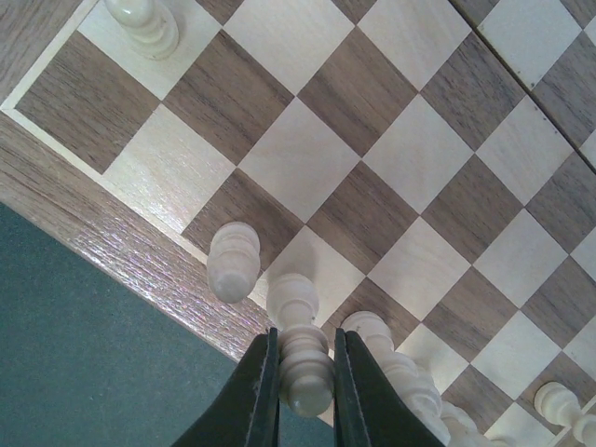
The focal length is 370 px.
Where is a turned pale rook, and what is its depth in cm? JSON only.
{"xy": [233, 261], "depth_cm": 9.0}
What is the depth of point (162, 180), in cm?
11.8
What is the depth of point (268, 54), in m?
0.12
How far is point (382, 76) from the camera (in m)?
0.12
